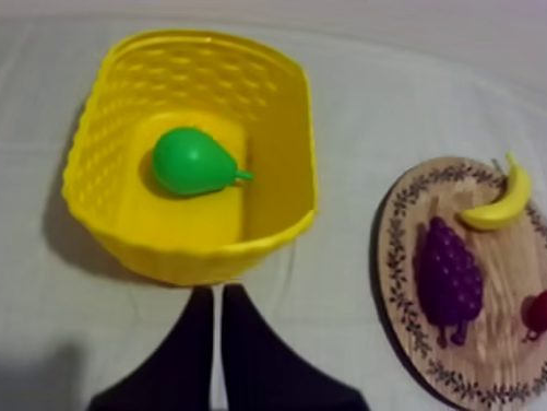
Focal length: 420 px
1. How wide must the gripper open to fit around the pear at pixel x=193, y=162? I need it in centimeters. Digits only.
7.7
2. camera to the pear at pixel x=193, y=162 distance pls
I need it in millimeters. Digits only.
392
